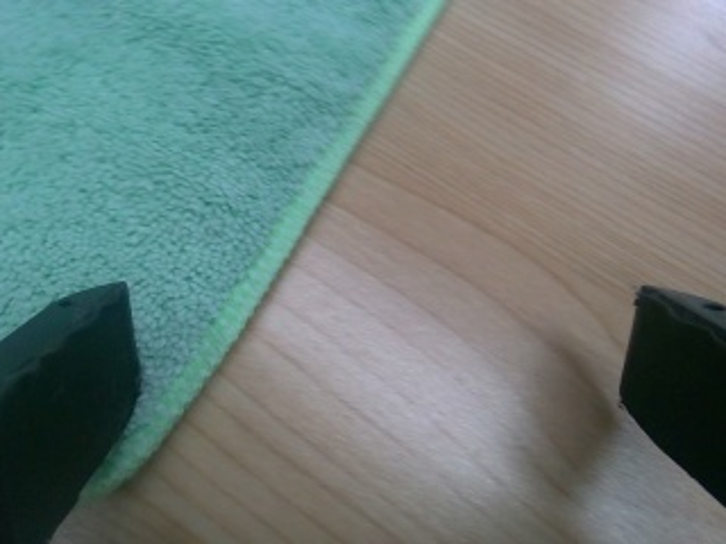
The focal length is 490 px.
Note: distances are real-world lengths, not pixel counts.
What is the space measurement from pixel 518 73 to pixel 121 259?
4.42 inches

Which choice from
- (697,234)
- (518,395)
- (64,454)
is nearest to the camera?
(64,454)

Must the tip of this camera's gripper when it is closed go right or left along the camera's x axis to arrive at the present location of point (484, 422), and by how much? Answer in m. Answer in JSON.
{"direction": "right", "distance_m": 0.022}

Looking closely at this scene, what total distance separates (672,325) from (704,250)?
0.187ft

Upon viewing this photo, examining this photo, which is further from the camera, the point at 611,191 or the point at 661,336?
the point at 611,191

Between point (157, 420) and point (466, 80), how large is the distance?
0.369 feet

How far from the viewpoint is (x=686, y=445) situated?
0.08 m

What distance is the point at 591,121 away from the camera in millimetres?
133

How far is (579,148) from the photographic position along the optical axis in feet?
0.42

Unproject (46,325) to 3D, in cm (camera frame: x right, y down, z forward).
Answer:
(-4.5, 0.8, 6.6)

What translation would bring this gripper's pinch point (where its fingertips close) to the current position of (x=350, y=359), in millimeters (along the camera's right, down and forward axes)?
(-5, 9, -12)

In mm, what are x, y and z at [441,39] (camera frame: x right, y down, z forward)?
(22, -65, 139)

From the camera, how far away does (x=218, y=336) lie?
3.92 inches

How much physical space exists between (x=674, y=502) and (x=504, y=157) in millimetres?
82

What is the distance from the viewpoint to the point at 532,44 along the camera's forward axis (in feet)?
0.47

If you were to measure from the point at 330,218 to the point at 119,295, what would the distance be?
50 mm

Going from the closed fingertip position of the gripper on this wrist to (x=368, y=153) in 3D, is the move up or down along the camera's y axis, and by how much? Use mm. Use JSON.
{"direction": "up", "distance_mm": 38}

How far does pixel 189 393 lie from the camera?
0.10m

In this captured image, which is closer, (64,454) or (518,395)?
(64,454)

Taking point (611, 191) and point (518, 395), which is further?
point (611, 191)

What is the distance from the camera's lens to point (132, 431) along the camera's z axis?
0.297 feet

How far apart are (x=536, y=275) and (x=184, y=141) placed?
0.09 meters

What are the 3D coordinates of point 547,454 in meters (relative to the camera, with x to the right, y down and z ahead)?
(0.036, 0.036, 0.098)

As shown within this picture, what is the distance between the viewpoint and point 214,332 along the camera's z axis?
100 mm

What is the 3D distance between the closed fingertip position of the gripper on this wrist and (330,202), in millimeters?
27

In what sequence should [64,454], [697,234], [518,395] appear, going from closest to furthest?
[64,454]
[518,395]
[697,234]

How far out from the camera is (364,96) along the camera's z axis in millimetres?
128
